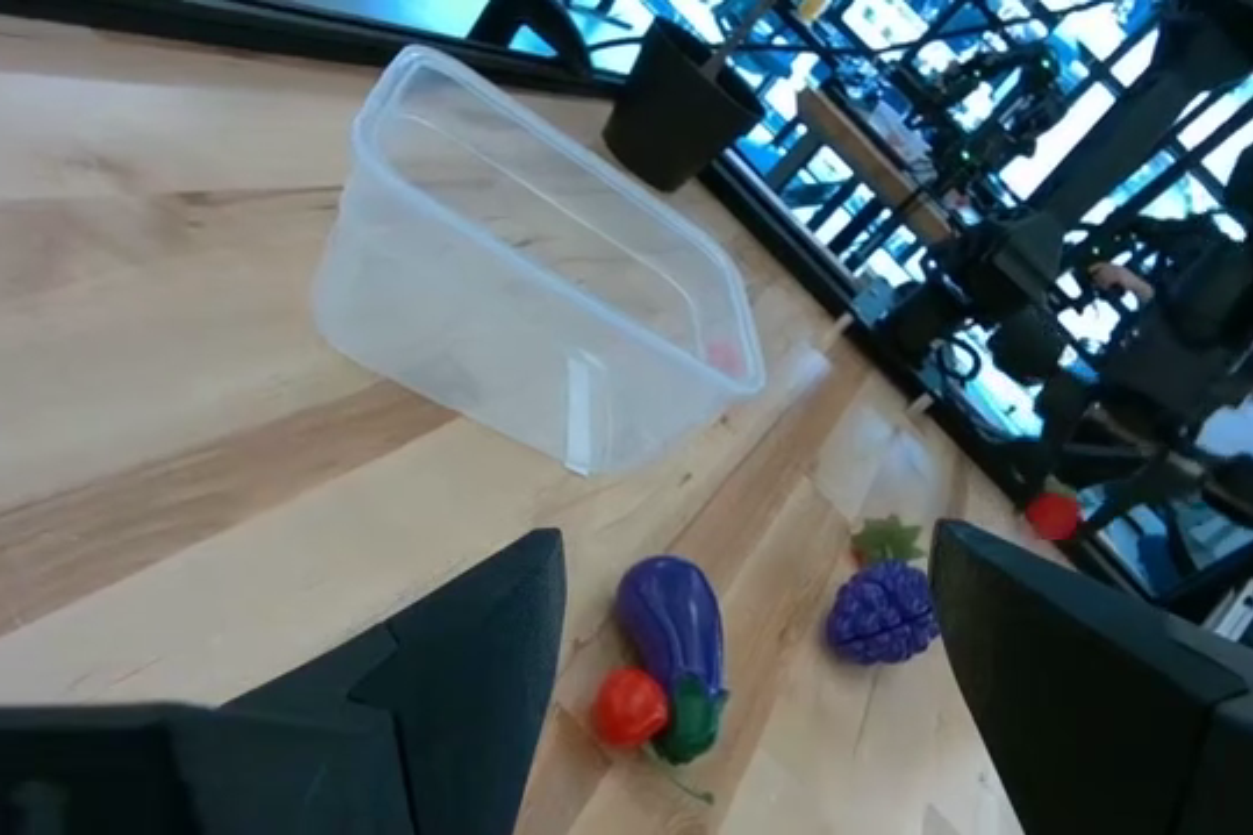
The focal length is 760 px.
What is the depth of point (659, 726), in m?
0.251
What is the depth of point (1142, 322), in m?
0.458
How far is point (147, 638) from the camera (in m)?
0.184
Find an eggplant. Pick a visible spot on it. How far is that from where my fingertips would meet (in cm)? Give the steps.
Where the fingertips would meet: pixel (744, 558), depth ≈ 11.0 cm
Eggplant: pixel (670, 619), depth ≈ 27.4 cm
Ahead = object depth - fingertip depth = 27.4 - 11.0 = 16.4 cm
Right of the fingertips ≈ -1.2 cm
Down from the fingertips ≈ 5.1 cm
Total distance = √(ahead² + right² + down²) = √(16.4² + (-1.2)² + 5.1²) = 17.2 cm
